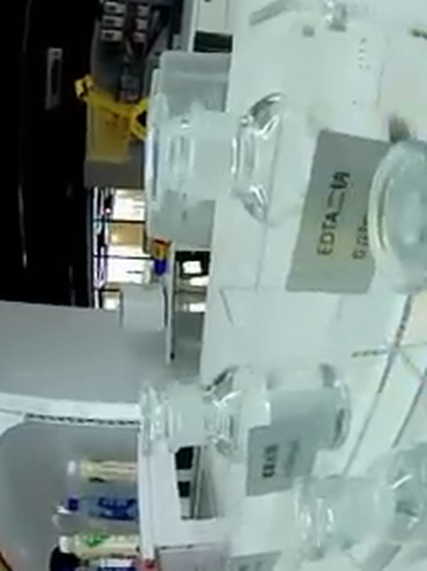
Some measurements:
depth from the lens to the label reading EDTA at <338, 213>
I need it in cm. 12.0
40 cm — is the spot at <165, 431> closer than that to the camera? yep
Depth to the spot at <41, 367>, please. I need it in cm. 283.1
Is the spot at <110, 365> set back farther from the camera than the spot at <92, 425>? yep
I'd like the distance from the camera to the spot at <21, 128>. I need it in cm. 426.9
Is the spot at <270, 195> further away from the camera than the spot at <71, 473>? nope
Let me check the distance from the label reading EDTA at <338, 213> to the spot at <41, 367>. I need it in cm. 305.1
